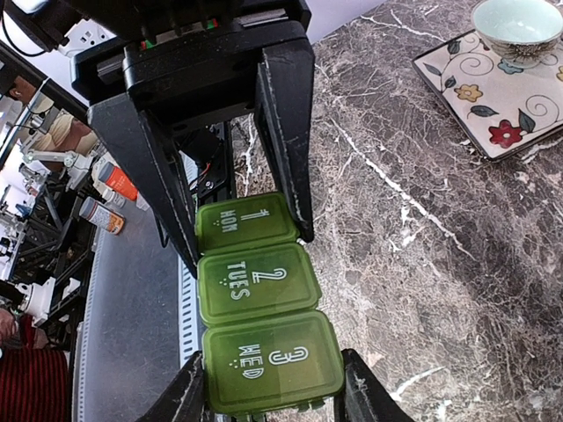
<question>Vertical misalignment, gripper frame, to the flowered tile: how much and which way? Answer in centimeters. Tell me briefly.</question>
<answer>Roughly 8.3 cm up.</answer>
<question>Range to the white patterned mug? Answer in centimeters. Tell me briefly.</question>
<answer>Close to 25.1 cm.</answer>
<question>Along the direction of approach, how far does the flowered tile lie ahead of the tips? Answer in centimeters. Tell me briefly.</question>
<answer>About 21.3 cm, forward only.</answer>
<question>Figure out if the end effector must move up or down in its own image frame to point at the white patterned mug. Answer in a sentence.</question>
<answer>The answer is up.</answer>
